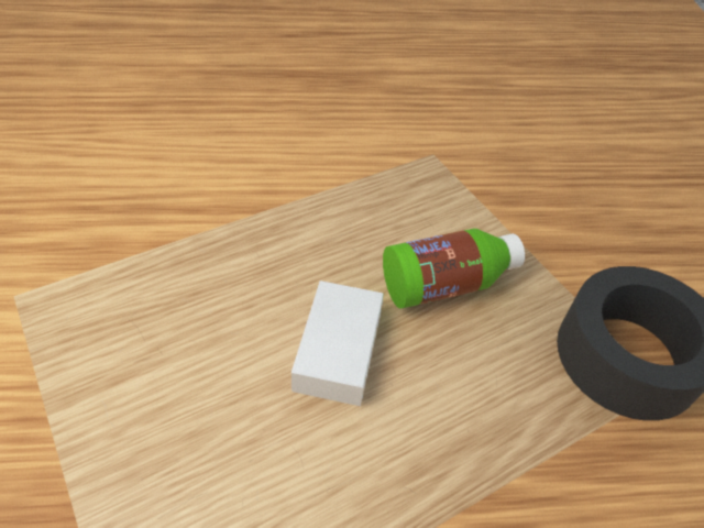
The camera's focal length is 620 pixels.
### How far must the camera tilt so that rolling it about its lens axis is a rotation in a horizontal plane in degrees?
41°

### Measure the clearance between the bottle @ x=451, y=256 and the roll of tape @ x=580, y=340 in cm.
5.2 cm

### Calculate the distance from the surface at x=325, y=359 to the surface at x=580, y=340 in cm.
19.4 cm

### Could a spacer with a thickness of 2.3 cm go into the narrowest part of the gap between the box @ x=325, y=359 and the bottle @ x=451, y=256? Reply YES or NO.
NO

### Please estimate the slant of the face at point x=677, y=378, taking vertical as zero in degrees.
90°

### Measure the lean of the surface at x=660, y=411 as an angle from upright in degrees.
0°

